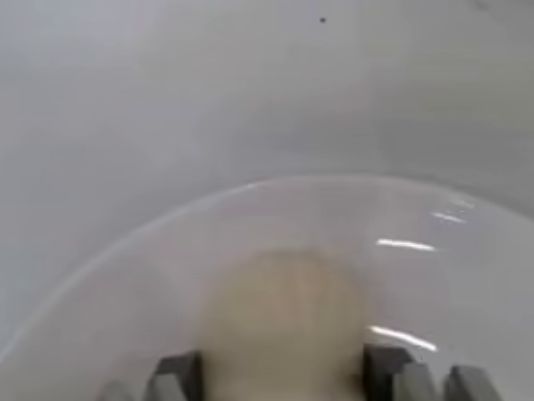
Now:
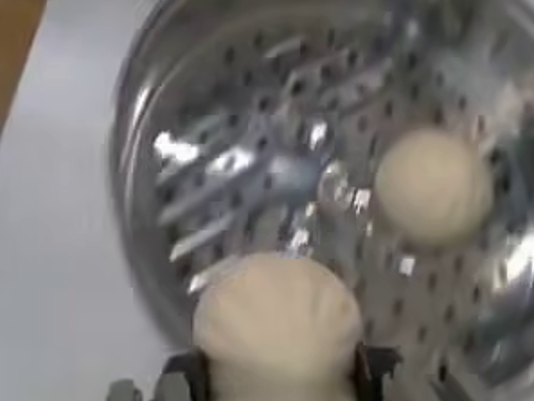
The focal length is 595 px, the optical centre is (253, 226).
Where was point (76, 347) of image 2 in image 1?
out of view
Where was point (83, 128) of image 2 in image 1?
out of view
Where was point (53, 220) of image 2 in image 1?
out of view
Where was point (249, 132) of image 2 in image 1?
out of view
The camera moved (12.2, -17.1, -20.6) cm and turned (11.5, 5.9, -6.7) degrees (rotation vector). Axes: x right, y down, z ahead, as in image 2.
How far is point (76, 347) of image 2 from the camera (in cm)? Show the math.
Same point in image 1: out of view, so can't triangulate
Depth by eye ≈ 49.1 cm
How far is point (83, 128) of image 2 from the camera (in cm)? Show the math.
Same point in image 1: out of view, so can't triangulate
Depth by eye ≈ 54.6 cm
